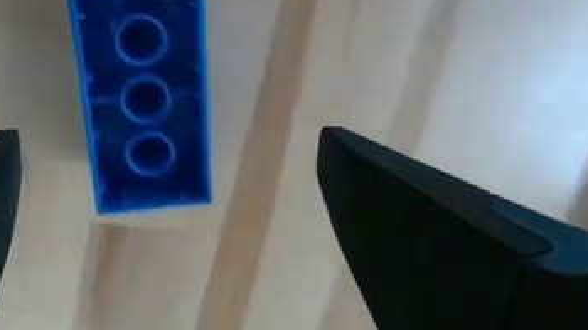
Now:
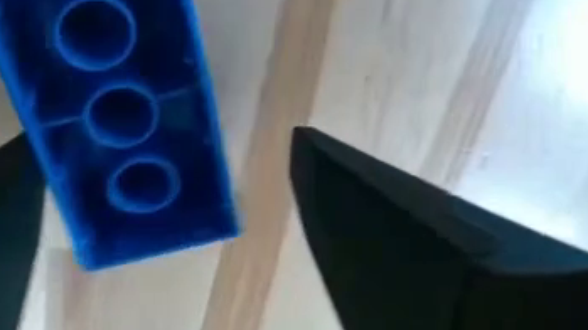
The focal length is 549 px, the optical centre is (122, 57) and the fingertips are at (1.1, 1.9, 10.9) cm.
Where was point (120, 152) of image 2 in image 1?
[139, 127]
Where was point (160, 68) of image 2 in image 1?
[175, 72]
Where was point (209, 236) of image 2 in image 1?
[191, 200]
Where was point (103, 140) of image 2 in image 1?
[131, 116]
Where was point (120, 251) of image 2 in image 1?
[125, 203]
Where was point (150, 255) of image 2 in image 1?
[147, 209]
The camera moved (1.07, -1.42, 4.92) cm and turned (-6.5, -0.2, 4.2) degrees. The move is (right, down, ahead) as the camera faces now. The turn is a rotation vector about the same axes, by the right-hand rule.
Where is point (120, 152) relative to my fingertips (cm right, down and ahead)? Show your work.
Match in image 1: (139, 127)
Lens distortion: small
Without the rotation = (139, 127) rotated by (6.5, 0.2, -4.2) degrees = (144, 63)
Parallax in y = 63 - 152 = -89 px
Pixels from centre = 63 - 57 = 6 px
Depth = (focal length × move down - pixels from centre × move ahead) / parallax = (549 × (-1.42) - 6 × 4.92) / (-89) = (-779.58 - 29.52) / (-89) = -809.1 / (-89) = 9.1 cm
Right of the camera = (x - centre x) × depth / focal length = (120 - 122) × 9.1 / 549 = 0.0 cm
Down from the camera = (y - centre y) × depth / focal length = (152 - 57) × 9.1 / 549 = 1.6 cm
From the fingertips = (right, down, depth) - fingertips = (0.0, 1.6, 9.1) - (1.1, 1.9, 10.9) = (-1.1, -0.3, -1.8) cm
Would the fingertips close on that exact spot? yes
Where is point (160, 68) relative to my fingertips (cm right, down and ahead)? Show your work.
Match in image 1: (175, 72)
Lens distortion: small
Without the rotation = (175, 72) rotated by (6.5, 0.2, -4.2) degrees = (176, 6)
Parallax in y = 6 - 68 = -62 px
Pixels from centre = 6 - 57 = -51 px
Depth = (focal length × move down - pixels from centre × move ahead) / parallax = (549 × (-1.42) - (-51) × 4.92) / (-62) = (-779.58 - (-250.92)) / (-62) = -528.66 / (-62) = 8.5 cm
Right of the camera = (x - centre x) × depth / focal length = (160 - 122) × 8.5 / 549 = 0.6 cm
Down from the camera = (y - centre y) × depth / focal length = (68 - 57) × 8.5 / 549 = 0.2 cm
From the fingertips = (right, down, depth) - fingertips = (0.6, 0.2, 8.5) - (1.1, 1.9, 10.9) = (-0.5, -1.7, -2.4) cm
Would the fingertips close on that exact spot? no
